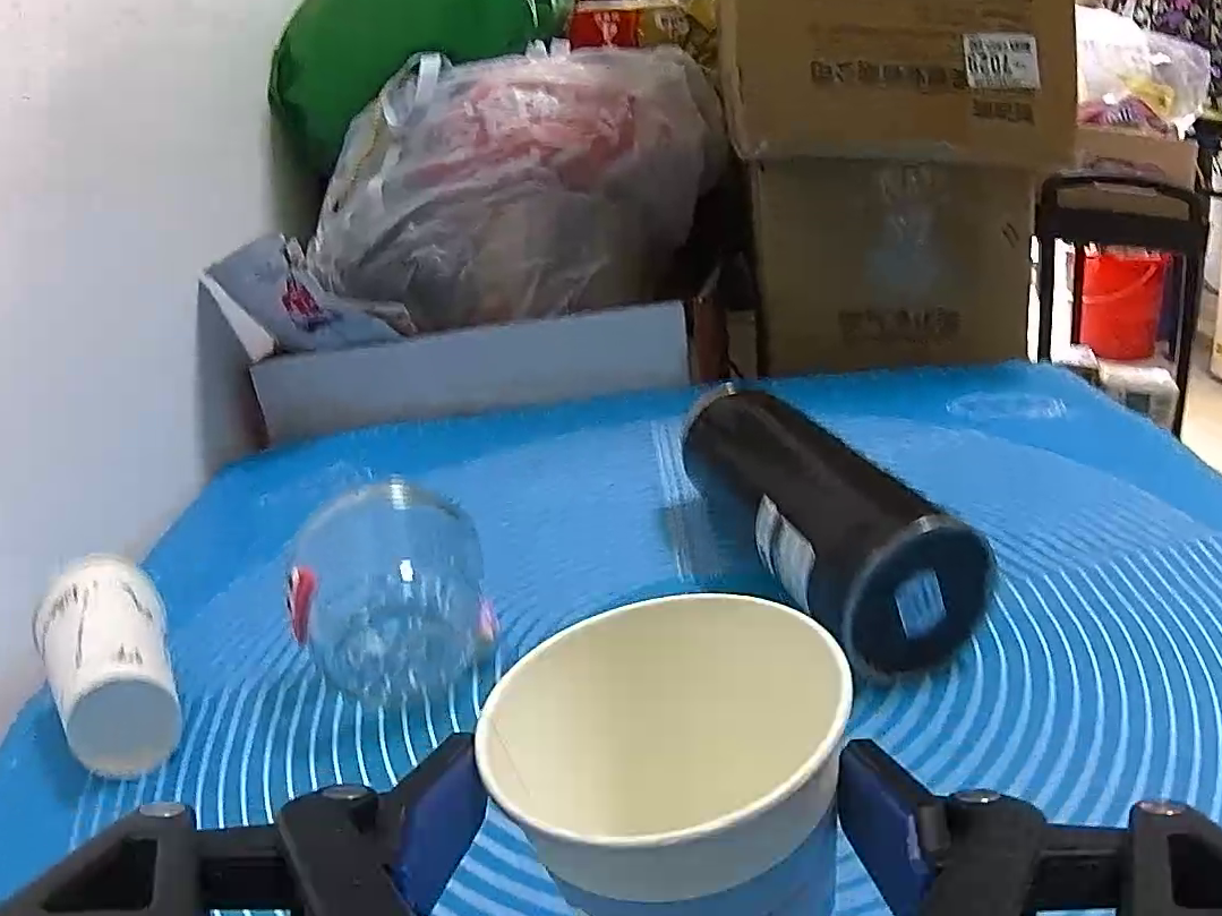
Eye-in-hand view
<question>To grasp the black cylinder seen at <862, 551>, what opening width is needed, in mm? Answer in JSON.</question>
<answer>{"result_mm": 61}</answer>
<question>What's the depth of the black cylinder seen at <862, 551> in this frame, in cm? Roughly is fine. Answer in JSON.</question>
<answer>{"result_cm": 29}</answer>
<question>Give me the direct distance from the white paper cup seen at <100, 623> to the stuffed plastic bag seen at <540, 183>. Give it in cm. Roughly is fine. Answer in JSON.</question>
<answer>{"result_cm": 49}</answer>
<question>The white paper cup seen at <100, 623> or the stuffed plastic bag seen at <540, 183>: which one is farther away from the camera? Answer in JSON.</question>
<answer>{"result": "stuffed plastic bag"}</answer>
